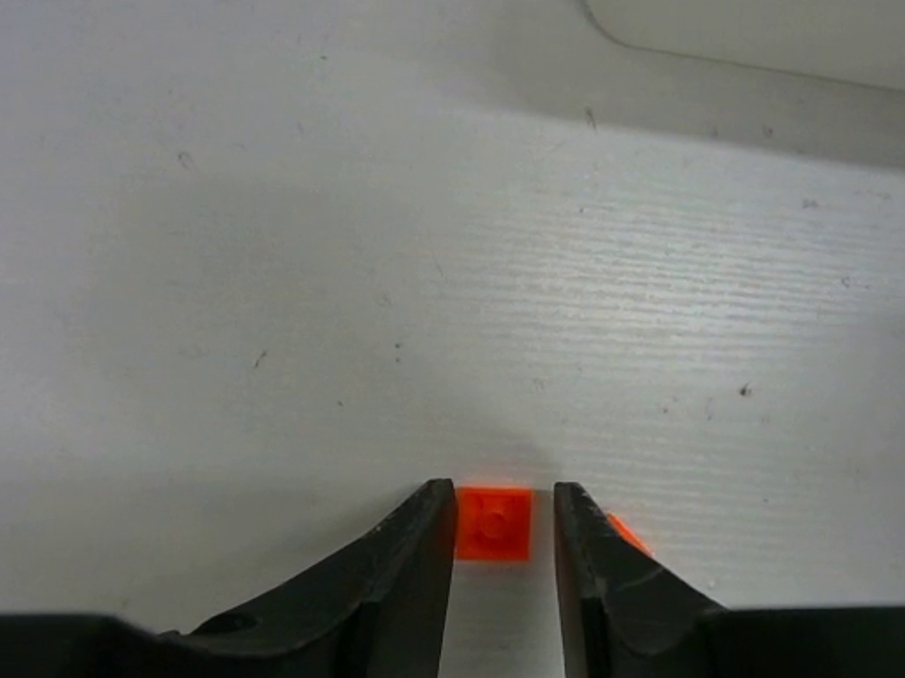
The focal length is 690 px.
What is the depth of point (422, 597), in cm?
10.4
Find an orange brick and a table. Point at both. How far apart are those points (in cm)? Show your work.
Orange brick: pixel (494, 525), depth ≈ 15.3 cm
Table: pixel (713, 269), depth ≈ 16.3 cm
Gap in the image plane ≈ 7.8 cm
Depth gap = 16.3 - 15.3 = 1.0 cm
Total distance = sqrt(gap in the image plane^2 + depth gap^2) = sqrt(7.8^2 + 1.0^2) = 7.9 cm
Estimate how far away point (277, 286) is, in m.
0.148
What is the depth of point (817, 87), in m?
0.167
